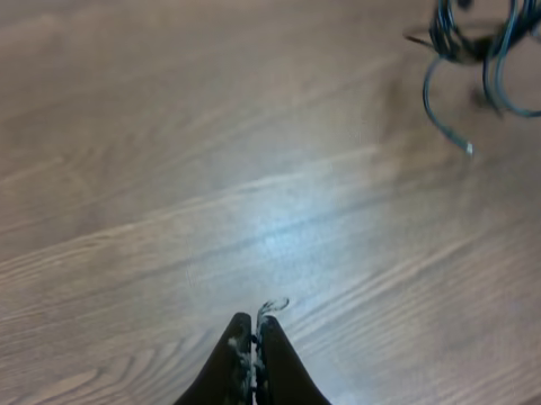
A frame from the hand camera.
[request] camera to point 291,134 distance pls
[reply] Approx. 51 cm
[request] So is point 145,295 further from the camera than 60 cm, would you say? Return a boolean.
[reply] False
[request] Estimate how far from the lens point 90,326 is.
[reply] Approx. 43 cm
